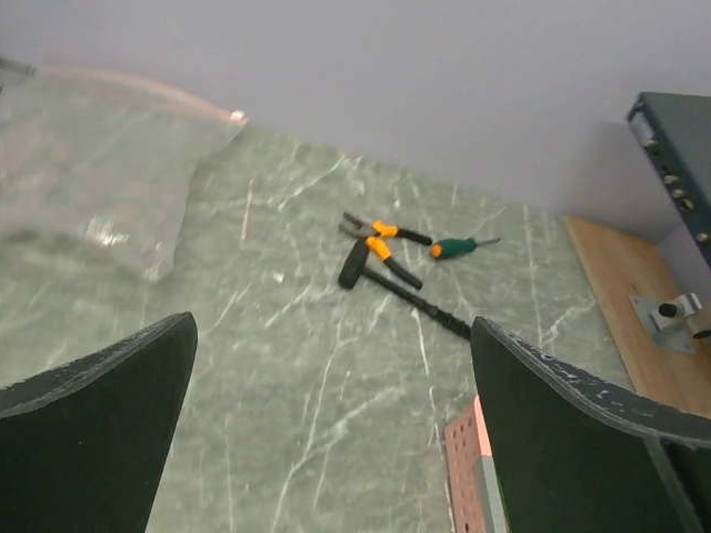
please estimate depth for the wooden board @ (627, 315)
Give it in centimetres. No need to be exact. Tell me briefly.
The z-distance from the camera to the wooden board @ (627, 315) is 78 cm.

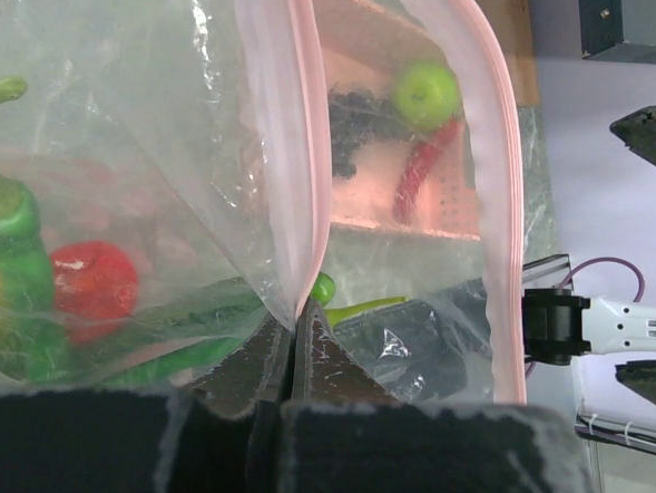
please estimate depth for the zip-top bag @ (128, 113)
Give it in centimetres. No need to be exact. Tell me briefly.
The z-distance from the camera to the zip-top bag @ (128, 113) is 34 cm.

